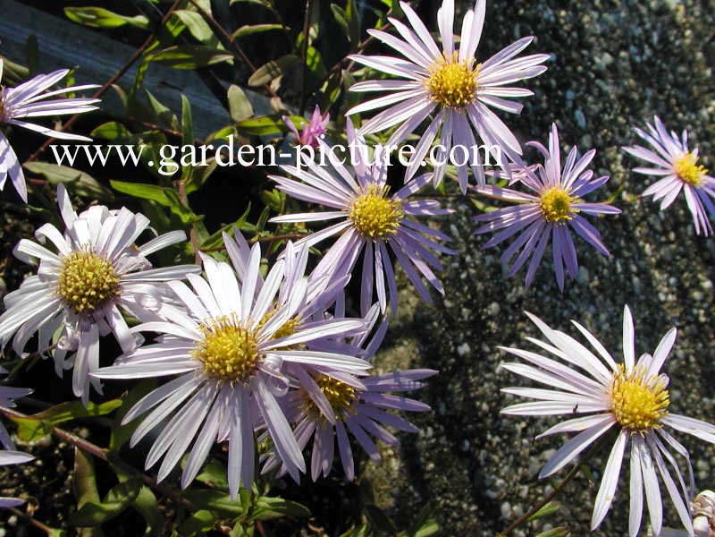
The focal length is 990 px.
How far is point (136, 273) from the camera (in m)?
0.18
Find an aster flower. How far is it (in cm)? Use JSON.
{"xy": [226, 368], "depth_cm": 16.4}
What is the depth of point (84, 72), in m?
0.24
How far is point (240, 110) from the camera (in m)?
0.22
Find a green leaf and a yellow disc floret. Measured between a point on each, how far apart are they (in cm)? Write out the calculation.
Green leaf: at (60, 416), depth ≈ 17.6 cm
Yellow disc floret: at (639, 399), depth ≈ 18.3 cm
Offset across the image ≈ 10.4 cm
Depth offset = 18.3 − 17.6 = 0.7 cm
Total distance = √(offset across the image² + depth offset²) = √(10.4² + 0.7²) = 10.4 cm
